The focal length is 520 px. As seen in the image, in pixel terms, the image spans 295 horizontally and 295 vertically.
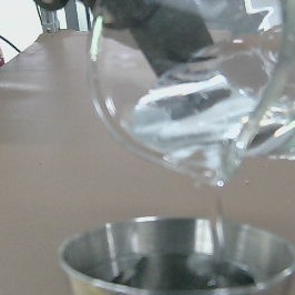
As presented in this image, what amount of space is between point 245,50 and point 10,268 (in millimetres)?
378

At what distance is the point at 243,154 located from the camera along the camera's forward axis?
12.8cm

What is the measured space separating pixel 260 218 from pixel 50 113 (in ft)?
1.288

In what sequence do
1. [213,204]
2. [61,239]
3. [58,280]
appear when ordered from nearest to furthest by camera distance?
[58,280]
[61,239]
[213,204]

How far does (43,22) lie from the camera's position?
120.8 cm

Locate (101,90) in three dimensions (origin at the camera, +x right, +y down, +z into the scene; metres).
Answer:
(-0.012, -0.015, 0.133)

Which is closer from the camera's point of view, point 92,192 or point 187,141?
point 187,141

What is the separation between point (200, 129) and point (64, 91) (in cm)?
74.8

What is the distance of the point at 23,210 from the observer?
1.752ft

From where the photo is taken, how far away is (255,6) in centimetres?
12.3

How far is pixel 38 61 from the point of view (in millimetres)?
1020

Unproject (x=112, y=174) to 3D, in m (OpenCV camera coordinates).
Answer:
(-0.040, 0.031, 0.588)

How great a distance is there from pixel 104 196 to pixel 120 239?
0.342 meters

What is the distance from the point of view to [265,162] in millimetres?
587

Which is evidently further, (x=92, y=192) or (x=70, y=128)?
(x=70, y=128)

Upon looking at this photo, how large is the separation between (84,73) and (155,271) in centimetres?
75.7

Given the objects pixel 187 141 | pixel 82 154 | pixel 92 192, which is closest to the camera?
pixel 187 141

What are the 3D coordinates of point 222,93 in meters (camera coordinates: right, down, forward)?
(0.018, -0.013, 0.128)

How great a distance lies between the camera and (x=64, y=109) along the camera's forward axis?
0.781 meters

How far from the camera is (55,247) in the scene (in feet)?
1.555

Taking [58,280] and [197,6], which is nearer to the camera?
[197,6]

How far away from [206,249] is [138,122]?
110 millimetres

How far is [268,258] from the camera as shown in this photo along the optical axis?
23.7 cm
